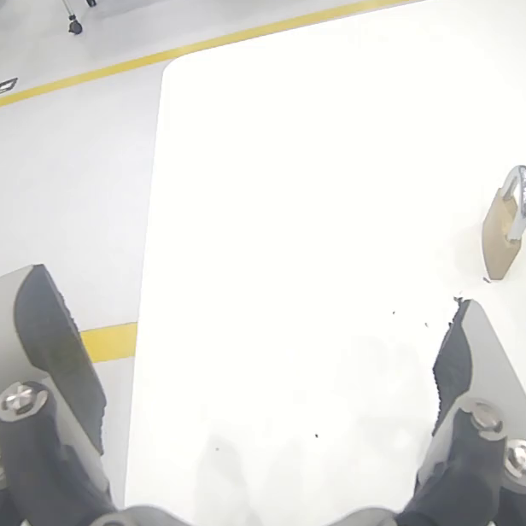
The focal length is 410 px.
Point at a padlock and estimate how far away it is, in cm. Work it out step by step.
Position in the image: (508, 230)
Edge pixels: (487, 278), (524, 166)
Size in pixels = √((524 - 487)² + (278 - 166)²) = 118 px
Physical size ≈ 6.8 cm
Distance = focal length · physical size / size in pixels = 410 · 6.8 / 118 = 23.6 cm
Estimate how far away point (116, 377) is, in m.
1.007
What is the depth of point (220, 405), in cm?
24.2
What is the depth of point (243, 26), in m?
1.916
